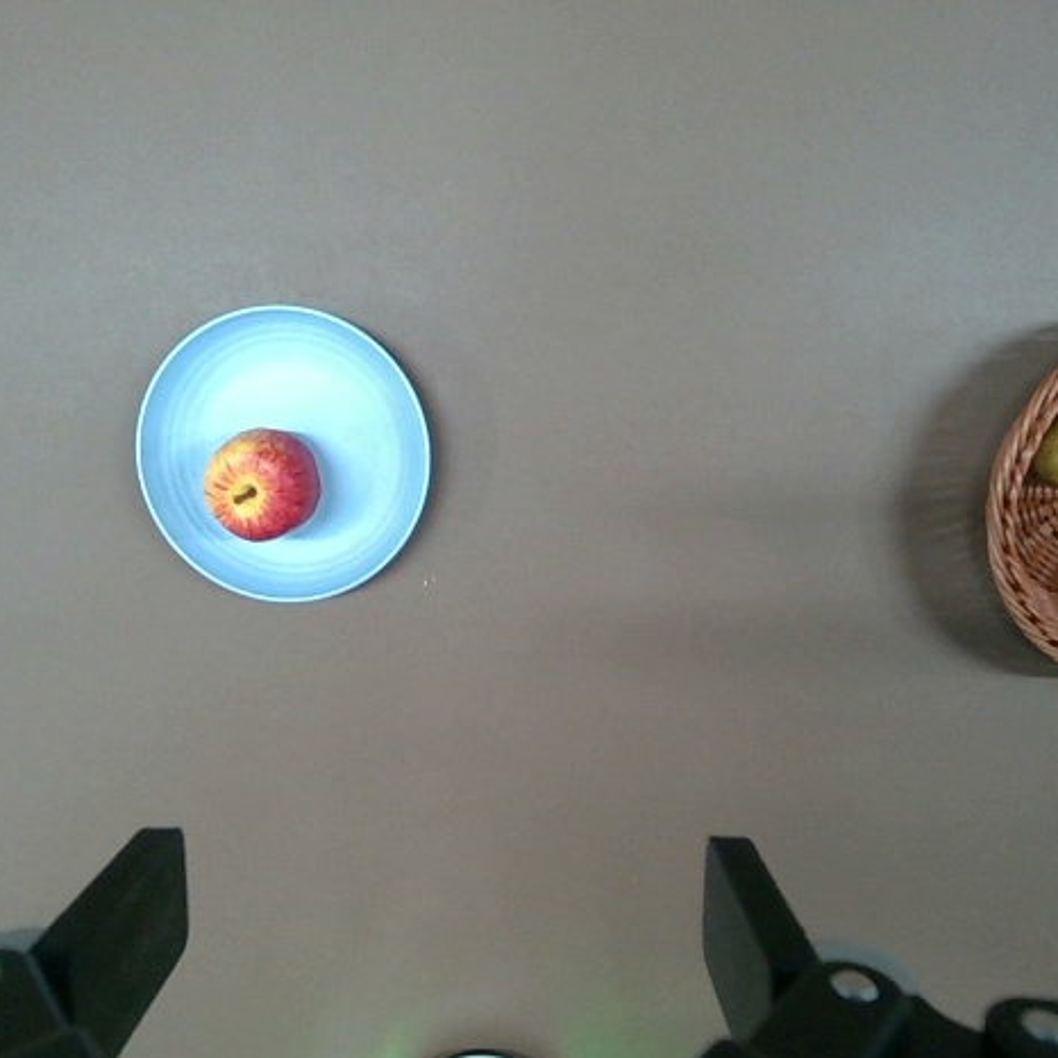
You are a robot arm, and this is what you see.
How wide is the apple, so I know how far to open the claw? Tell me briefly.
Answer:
About 7.2 cm across.
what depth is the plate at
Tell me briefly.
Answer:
Estimated at 60.0 cm.
